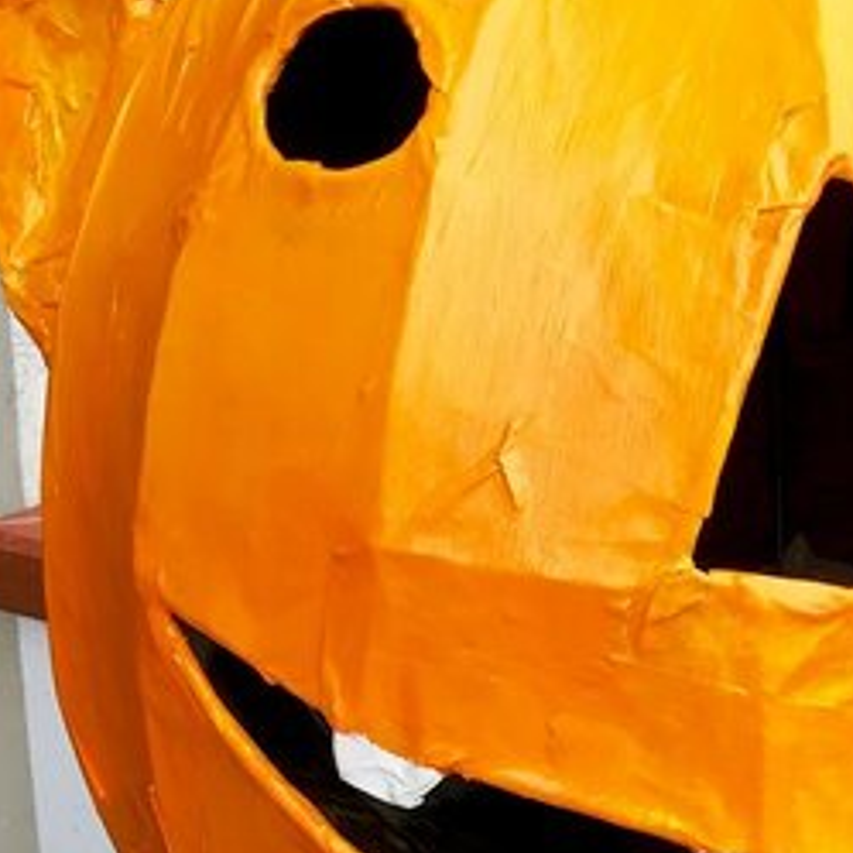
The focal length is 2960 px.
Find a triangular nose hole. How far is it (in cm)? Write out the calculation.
Position in the image: (837, 433)
Edge pixels: (830, 183), (841, 580)
Apparent size = sqrt((841 - 830)^2 + (580 - 183)^2) = 397 px
Real size: about 17.4 cm
Depth = focal length * real size / apparent size = 2960 * 17.4 / 397 = 129.7 cm
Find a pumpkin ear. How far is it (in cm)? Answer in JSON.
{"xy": [42, 87], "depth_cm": 129.1}
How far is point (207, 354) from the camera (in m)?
1.093
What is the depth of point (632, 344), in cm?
103.0
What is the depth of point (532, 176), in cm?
105.9
